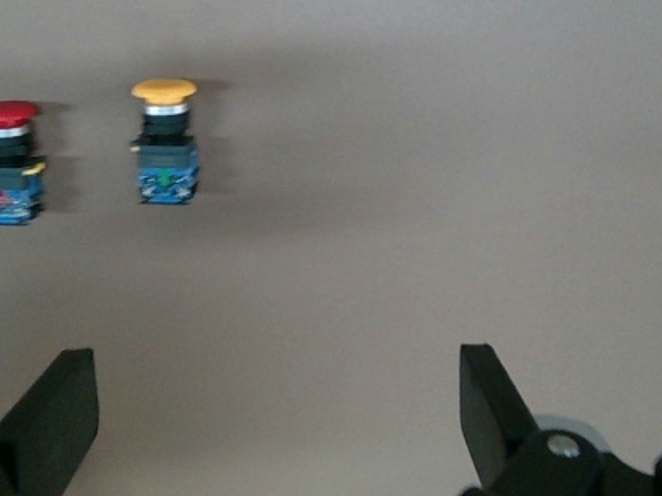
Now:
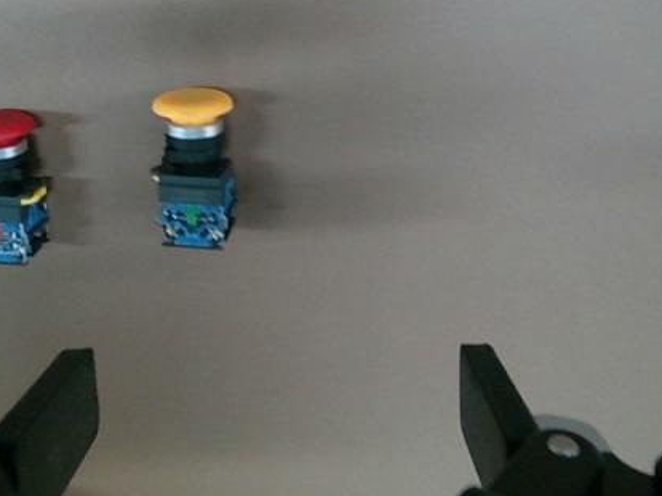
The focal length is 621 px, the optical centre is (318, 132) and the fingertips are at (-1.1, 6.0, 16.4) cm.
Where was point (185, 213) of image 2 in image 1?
[158, 176]
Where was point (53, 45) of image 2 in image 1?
[50, 48]
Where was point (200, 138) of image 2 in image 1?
[171, 114]
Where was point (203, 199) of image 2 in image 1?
[173, 163]
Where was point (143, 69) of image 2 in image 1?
[124, 67]
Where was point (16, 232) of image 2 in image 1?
[19, 198]
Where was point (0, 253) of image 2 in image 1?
[5, 216]
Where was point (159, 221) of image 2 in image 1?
[137, 185]
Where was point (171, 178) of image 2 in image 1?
[148, 147]
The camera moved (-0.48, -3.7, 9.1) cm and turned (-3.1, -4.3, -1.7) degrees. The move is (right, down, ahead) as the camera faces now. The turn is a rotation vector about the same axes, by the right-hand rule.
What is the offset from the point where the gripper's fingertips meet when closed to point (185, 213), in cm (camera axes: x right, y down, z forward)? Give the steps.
In image 1: (158, 176)
Lens distortion: small
With the camera's turn undone = (158, 176) rotated by (3.1, 4.3, 1.7) degrees = (206, 138)
Shift in y = 138 − 213 = -75 px
Pixels from centre = 138 − 132 = 6 px
Depth = (focal length × move down − pixels from centre × move ahead) / shift = (621 × (-3.7) − 6 × 9.1) / (-75) = (-2297.7 − 54.6) / (-75) = -2352.3 / (-75) = 31.4 cm
Right of the camera = (x − centre x) × depth / focal length = (185 − 318) × 31.4 / 621 = -6.7 cm
Down from the camera = (y − centre y) × depth / focal length = (213 − 132) × 31.4 / 621 = 4.1 cm
Offset = (right, down, depth) − fingertips = (-6.7, 4.1, 31.4) − (-1.1, 6.0, 16.4) = (-5.6, -1.9, 15.0) cm
Would the fingertips close on that exact spot? no
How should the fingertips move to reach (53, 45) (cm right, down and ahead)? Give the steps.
In image 1: (50, 48)
Lens distortion: small
With the camera's turn undone = (50, 48) rotated by (3.1, 4.3, 1.7) degrees = (105, 9)
Shift in x = 105 − 53 = 52 px
Pixels from centre = 105 − 318 = -213 px
Depth = (focal length × move right − pixels from centre × move ahead) / shift = (621 × (-0.48) − (-213) × 9.1) / 52 = (-298.08 − (-1938.3)) / 52 = 1640.22 / 52 = 31.5 cm
Right of the camera = (x − centre x) × depth / focal length = (53 − 318) × 31.5 / 621 = -13.4 cm
Down from the camera = (y − centre y) × depth / focal length = (45 − 132) × 31.5 / 621 = -4.4 cm
Offset = (right, down, depth) − fingertips = (-13.4, -4.4, 31.5) − (-1.1, 6.0, 16.4) = (-12.3, -10.4, 15.1) cm
Would the fingertips close on that exact spot? no
